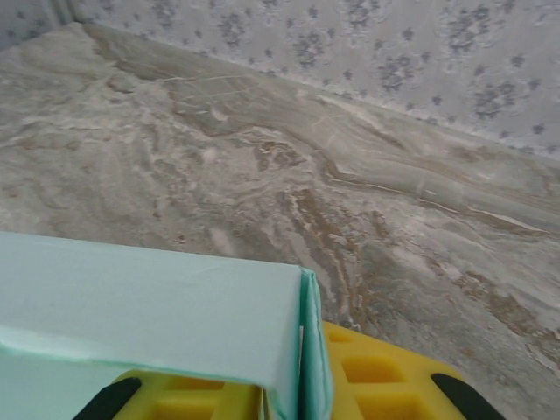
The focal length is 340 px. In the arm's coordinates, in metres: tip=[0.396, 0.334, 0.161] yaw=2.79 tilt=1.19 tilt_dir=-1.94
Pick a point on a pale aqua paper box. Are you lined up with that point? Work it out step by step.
Pale aqua paper box: at (111, 308)
Where the gripper would land if lowered straight down: (285, 339)
Error right in the image ≈ -0.038 m
Error up in the image ≈ -0.003 m
Image right, in the arm's axes = (cos(yaw), sin(yaw)) = (cos(2.79), sin(2.79)) = (-0.939, 0.344)
Image up, in the arm's axes = (-sin(yaw), cos(yaw)) = (-0.344, -0.939)
Move = error right × image right + error up × image up = -0.038 × (-0.939, 0.344) + (-0.003) × (-0.344, -0.939) = (0.037, -0.010) m
Target = tip + move = (0.396, 0.334) + (0.037, -0.010) = (0.433, 0.324) m
Distance to move = √(0.037² + (-0.010)²) = 0.038 m
Lined up (within 0.02 m)? 0.038 ≥ 0.02, so no
